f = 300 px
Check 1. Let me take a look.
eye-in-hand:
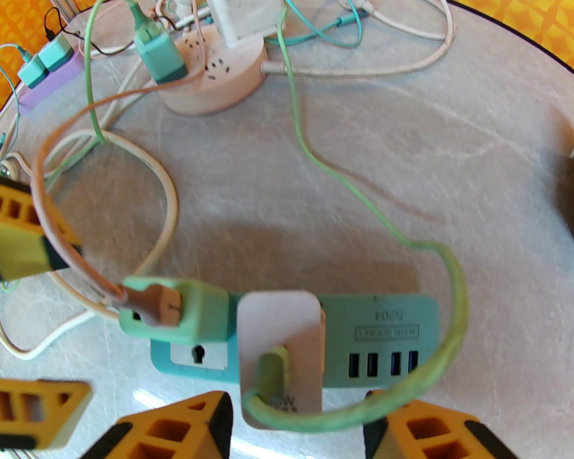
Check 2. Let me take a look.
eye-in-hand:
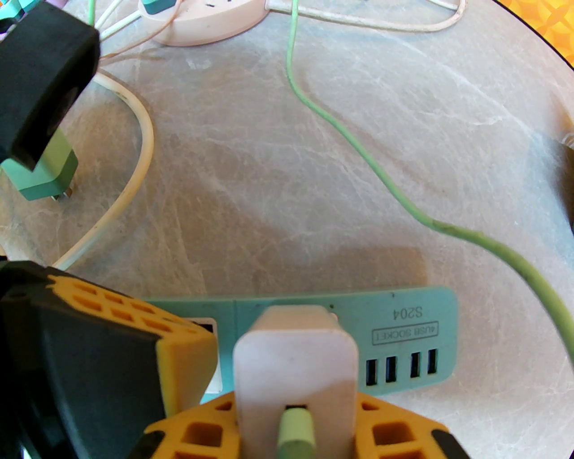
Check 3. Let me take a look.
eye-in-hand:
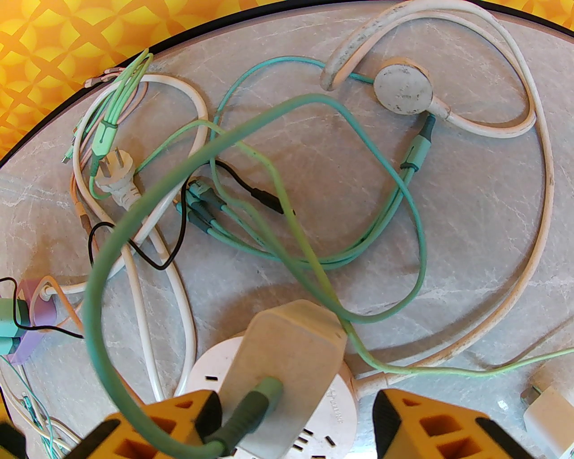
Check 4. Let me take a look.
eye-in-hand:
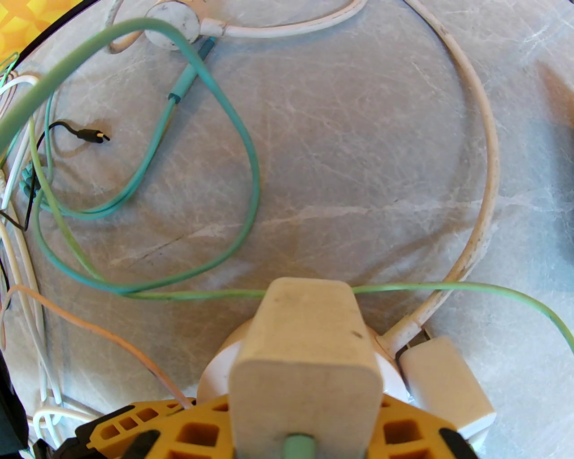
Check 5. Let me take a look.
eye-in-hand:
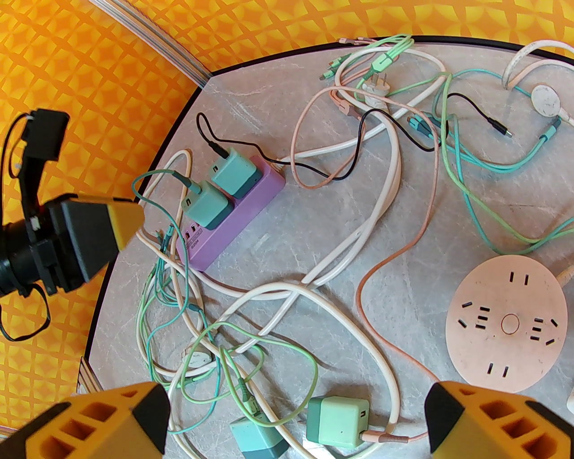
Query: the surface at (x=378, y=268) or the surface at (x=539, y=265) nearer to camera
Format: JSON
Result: {"result": "surface at (x=539, y=265)"}
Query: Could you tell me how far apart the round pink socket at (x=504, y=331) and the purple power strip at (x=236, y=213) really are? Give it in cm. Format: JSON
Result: {"result_cm": 29.2}
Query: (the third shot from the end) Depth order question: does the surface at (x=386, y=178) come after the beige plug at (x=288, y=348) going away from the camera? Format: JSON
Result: {"result": true}
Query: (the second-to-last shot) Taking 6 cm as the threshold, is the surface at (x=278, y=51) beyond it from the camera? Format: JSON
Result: {"result": true}
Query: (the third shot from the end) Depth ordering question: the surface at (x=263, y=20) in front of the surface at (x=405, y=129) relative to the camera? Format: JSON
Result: {"result": false}
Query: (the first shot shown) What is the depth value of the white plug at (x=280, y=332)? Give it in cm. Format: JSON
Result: {"result_cm": 9.6}
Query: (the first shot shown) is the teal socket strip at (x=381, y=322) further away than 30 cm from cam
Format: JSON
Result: {"result": false}
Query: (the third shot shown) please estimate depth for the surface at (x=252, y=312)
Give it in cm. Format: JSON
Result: {"result_cm": 17.9}
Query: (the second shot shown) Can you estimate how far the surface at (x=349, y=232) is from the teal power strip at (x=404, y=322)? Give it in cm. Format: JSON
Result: {"result_cm": 5.6}
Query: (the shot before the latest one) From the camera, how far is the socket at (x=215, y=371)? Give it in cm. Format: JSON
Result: {"result_cm": 12.4}
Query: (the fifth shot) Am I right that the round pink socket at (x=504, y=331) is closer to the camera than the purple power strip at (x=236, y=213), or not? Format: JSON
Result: {"result": true}
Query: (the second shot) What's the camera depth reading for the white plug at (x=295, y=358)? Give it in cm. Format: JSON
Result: {"result_cm": 6.3}
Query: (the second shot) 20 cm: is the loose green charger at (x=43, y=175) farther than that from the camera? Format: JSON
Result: {"result": false}
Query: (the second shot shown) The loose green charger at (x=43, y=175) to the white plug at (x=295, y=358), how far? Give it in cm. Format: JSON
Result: {"result_cm": 15.1}
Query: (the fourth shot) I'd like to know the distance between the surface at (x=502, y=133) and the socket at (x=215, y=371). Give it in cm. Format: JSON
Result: {"result_cm": 20.0}
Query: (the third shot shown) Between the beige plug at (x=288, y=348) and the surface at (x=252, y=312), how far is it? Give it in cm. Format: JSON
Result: {"result_cm": 9.3}
